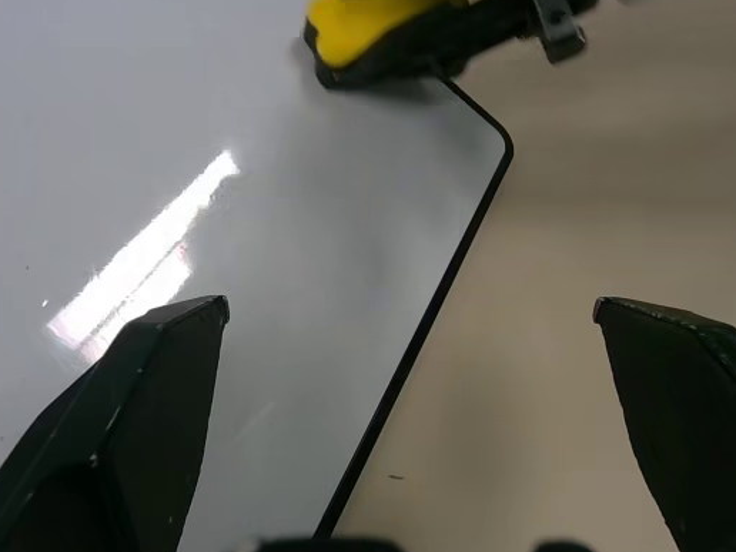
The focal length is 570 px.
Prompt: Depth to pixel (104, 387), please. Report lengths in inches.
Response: It's roughly 2.6 in from the lens.

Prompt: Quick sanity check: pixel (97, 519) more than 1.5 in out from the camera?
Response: yes

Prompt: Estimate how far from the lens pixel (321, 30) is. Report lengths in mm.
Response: Looks like 202 mm.

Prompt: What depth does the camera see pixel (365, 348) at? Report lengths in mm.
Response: It's roughly 191 mm from the lens.

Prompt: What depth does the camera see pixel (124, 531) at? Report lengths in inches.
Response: The camera is 2.5 in from pixel (124, 531).

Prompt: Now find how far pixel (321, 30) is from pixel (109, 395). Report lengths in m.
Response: Estimated: 0.172 m.

